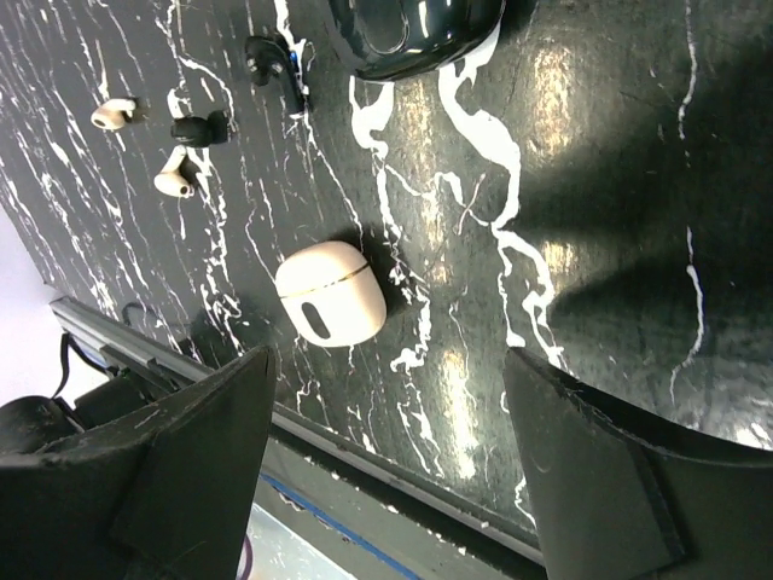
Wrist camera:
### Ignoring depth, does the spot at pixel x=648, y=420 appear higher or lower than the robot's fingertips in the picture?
Lower

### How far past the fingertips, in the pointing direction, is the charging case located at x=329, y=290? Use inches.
Approximately 1.6 inches

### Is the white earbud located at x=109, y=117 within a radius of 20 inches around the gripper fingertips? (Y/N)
Y

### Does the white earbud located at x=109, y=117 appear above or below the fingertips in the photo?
Above

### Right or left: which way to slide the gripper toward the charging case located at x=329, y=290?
Left

